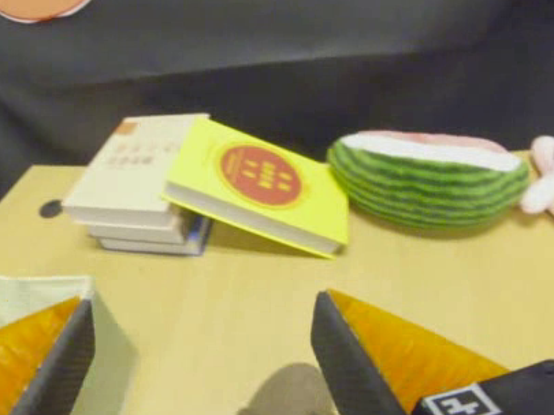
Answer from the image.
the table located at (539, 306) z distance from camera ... 48.1 centimeters
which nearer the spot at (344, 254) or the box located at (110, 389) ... the box located at (110, 389)
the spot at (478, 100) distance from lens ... 79.0 centimeters
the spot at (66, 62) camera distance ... 78.1 centimeters
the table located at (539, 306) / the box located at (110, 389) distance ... 50.6 centimeters
